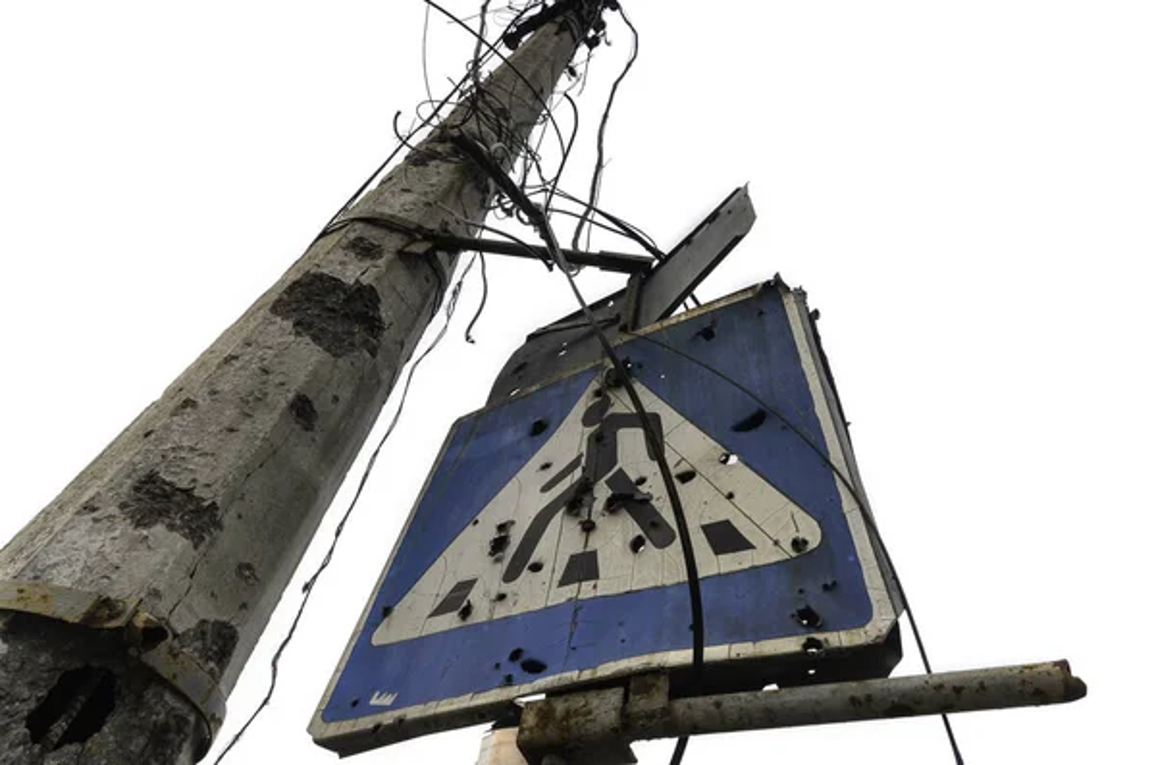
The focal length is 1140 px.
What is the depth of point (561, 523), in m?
1.64
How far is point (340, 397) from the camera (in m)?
1.44
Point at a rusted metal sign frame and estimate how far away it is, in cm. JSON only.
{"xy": [733, 663], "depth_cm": 131.7}
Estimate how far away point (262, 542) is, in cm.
127.8
